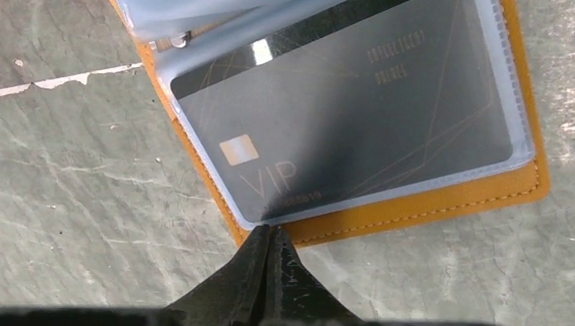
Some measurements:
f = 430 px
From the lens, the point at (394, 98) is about 116 mm away.
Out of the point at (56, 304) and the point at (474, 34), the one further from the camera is the point at (56, 304).
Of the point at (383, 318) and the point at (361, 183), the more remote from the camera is the point at (383, 318).
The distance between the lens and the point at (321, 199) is 136 mm.
